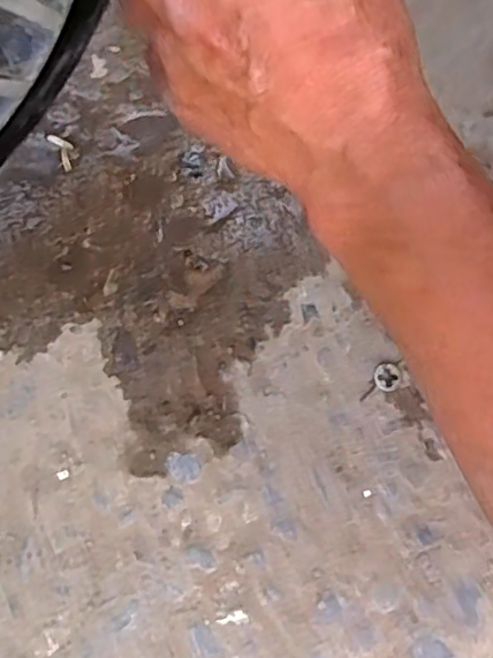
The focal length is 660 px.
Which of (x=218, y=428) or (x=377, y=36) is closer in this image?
(x=377, y=36)

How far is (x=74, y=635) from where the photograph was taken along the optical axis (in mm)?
422

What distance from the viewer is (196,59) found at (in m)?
0.230

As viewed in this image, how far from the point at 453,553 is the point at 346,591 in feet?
0.242

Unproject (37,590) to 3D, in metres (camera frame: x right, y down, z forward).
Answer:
(-0.136, 0.169, 0.428)

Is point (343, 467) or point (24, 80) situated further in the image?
point (343, 467)

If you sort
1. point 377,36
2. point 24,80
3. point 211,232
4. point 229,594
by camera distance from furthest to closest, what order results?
point 211,232 > point 229,594 > point 24,80 > point 377,36

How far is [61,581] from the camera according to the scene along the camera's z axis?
429 mm

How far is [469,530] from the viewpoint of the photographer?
1.440 ft

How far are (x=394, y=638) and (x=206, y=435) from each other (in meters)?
0.175

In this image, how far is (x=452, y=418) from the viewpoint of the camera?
7.95 inches

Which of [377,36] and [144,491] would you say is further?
[144,491]

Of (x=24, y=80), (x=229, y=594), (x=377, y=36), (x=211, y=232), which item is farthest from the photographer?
(x=211, y=232)

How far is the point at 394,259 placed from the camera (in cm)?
21.1

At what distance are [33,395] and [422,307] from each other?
0.322 m

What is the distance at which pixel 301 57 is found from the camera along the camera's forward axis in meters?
0.215

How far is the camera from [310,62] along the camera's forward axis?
0.706ft

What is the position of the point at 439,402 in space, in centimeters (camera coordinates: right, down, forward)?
(5.9, 2.3, 20.6)

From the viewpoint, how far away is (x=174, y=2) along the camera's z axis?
0.220m

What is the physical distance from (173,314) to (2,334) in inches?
4.73

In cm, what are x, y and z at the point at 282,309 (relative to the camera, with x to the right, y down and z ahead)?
(2.5, -1.4, 46.5)

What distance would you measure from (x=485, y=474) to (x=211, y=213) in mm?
322

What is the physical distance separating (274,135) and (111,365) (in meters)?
0.260
